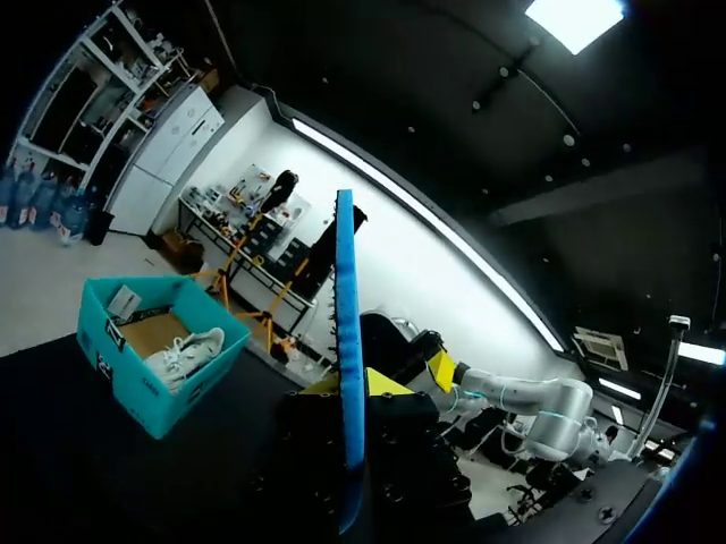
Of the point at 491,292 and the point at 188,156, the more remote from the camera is the point at 491,292.
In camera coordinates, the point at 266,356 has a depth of 0.88 meters.
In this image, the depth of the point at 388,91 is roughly 2.26 meters.
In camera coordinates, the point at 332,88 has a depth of 2.69 meters.
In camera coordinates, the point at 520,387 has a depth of 0.42 meters.
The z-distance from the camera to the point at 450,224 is 2.94 meters.
